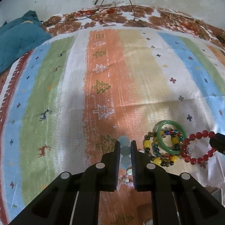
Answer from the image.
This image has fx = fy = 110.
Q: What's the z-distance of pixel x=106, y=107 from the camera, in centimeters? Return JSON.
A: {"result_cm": 23.7}
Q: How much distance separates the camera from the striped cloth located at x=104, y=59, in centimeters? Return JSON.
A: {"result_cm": 30.9}
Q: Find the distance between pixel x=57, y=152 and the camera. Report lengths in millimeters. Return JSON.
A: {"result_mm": 195}
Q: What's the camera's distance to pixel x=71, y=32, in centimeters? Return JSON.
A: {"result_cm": 42.7}
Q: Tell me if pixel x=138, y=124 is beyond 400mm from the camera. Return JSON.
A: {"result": false}
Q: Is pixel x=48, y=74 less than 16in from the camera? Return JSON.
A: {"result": true}
